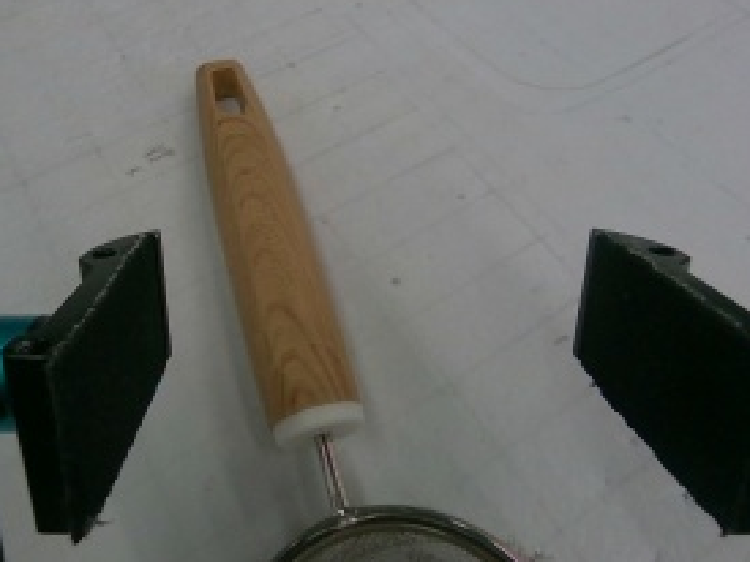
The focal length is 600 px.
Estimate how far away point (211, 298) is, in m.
0.161
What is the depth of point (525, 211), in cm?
17.4
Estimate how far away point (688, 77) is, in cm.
20.1
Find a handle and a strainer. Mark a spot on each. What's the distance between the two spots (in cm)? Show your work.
Handle: pixel (304, 377), depth ~ 12.7 cm
Strainer: pixel (369, 538), depth ~ 12.2 cm
Gap across the image ~ 3.5 cm
Depth gap = 12.7 - 12.2 = 0.5 cm
Straight-line distance = sqrt(gap across the image**2 + depth gap**2) = sqrt(3.5**2 + 0.5**2) = 3.5 cm
